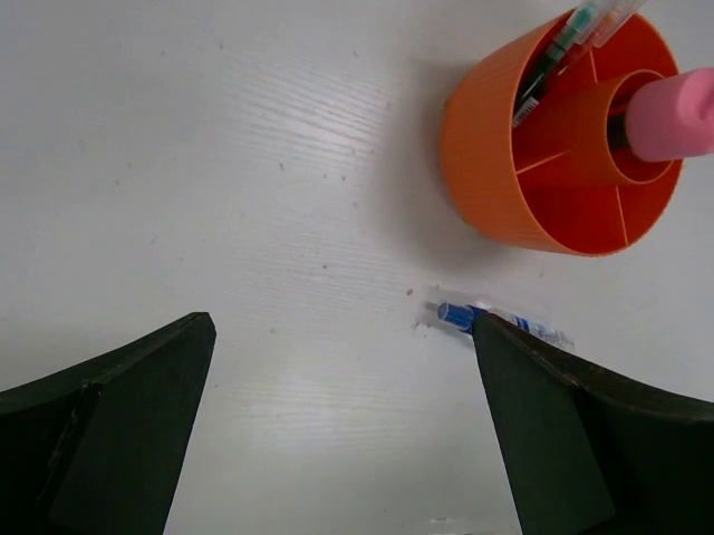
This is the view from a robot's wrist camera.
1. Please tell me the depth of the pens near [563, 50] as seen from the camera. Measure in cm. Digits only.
24.0
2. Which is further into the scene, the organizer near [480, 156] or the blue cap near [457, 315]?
blue cap
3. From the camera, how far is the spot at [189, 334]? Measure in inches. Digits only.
5.1
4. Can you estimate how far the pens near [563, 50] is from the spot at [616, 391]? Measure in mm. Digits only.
227
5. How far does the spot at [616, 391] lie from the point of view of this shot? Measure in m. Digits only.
0.079
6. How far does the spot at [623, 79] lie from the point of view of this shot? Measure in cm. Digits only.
22.5
